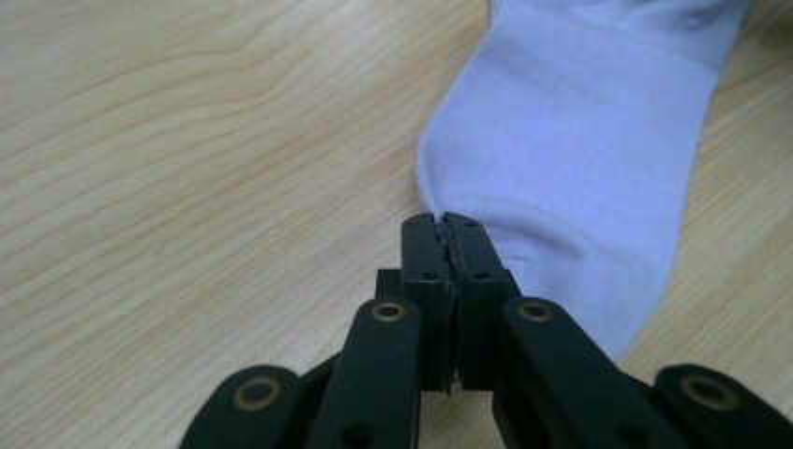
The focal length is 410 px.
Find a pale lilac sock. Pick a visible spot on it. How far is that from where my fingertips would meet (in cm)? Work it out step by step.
Where the fingertips would meet: pixel (431, 251), depth ≈ 11.4 cm
Pale lilac sock: pixel (558, 148), depth ≈ 12.1 cm
Ahead = object depth - fingertip depth = 12.1 - 11.4 = 0.7 cm
Right of the fingertips ≈ 3.8 cm
Down from the fingertips ≈ -3.0 cm
Total distance = sqrt(ahead^2 + right^2 + down^2) = sqrt(0.7^2 + 3.8^2 + (-3.0)^2) = 4.9 cm
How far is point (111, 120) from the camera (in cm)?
13.5
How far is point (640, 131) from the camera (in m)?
0.126
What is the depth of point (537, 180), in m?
0.113
